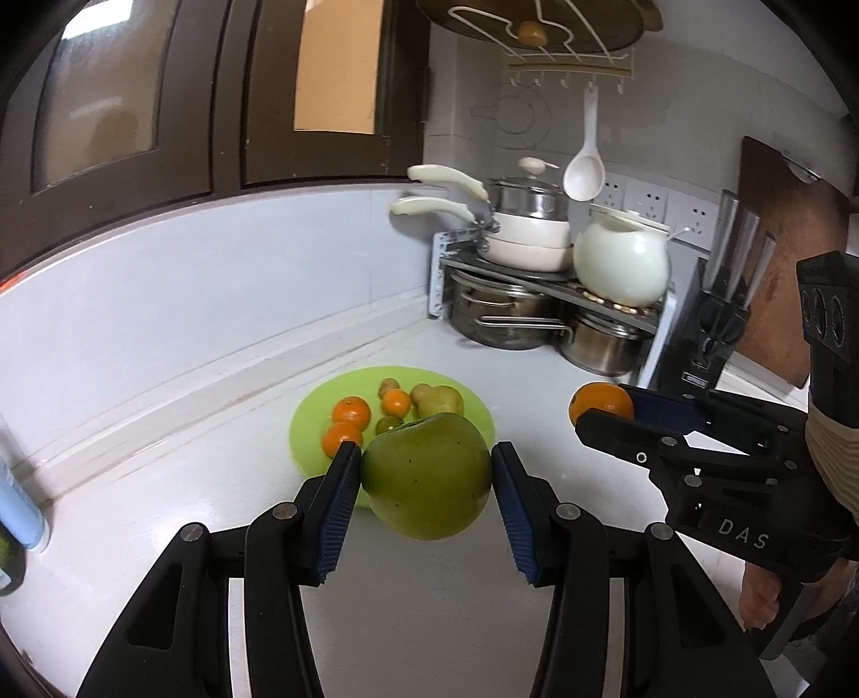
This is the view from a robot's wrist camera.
teleop here, will the green apple near [428, 471] fit between the pads at 30mm open? True or false?
false
Hey, which is nearer the camera, the green apple near [428, 471] or the white ladle? Reply in plain English.
Measured from the camera, the closer of the green apple near [428, 471] and the white ladle is the green apple.
Let me know the depth of the lime green plate. Reply in plain English.
Looking through the camera, the lime green plate is about 343mm away.
